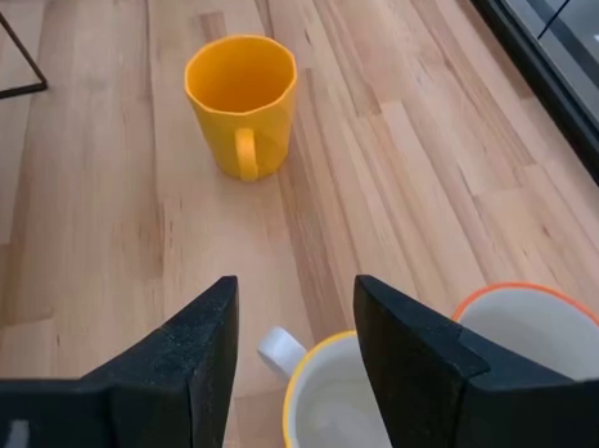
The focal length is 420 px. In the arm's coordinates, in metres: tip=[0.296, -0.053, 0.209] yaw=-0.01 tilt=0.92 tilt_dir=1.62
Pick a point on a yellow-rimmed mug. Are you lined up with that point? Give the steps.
Yellow-rimmed mug: pixel (336, 403)
Going straight down, the gripper lands at: (299, 379)
Offset right in the image ≈ 0.027 m
Offset up in the image ≈ 0.003 m
Image right, in the arm's axes = (cos(yaw), sin(yaw)) = (cos(-0.01), sin(-0.01)) = (1.000, -0.010)
Image up, in the arm's axes = (-sin(yaw), cos(yaw)) = (0.010, 1.000)
Move = offset right · image right + offset up · image up = 0.027 · (1.000, -0.010) + 0.003 · (0.010, 1.000) = (0.027, 0.003) m
New position = tip + move = (0.296, -0.053) + (0.027, 0.003) = (0.323, -0.050) m
Distance to move = √(0.027² + 0.003²) = 0.027 m
Lined up (within 0.02 m)? 0.027 ≥ 0.02, so no
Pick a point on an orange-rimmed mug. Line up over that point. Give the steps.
Orange-rimmed mug: pixel (541, 339)
Going straight down, the gripper lands at: (299, 379)
Offset right in the image ≈ 0.139 m
Offset up in the image ≈ 0.024 m
Image right, in the arm's axes = (cos(yaw), sin(yaw)) = (cos(-0.01), sin(-0.01)) = (1.000, -0.010)
Image up, in the arm's axes = (-sin(yaw), cos(yaw)) = (0.010, 1.000)
Move = offset right · image right + offset up · image up = 0.139 · (1.000, -0.010) + 0.024 · (0.010, 1.000) = (0.139, 0.023) m
New position = tip + move = (0.296, -0.053) + (0.139, 0.023) = (0.435, -0.030) m
Distance to move = √(0.139² + 0.023²) = 0.141 m
Already lined up (within 0.02 m)? 0.141 ≥ 0.02, so no
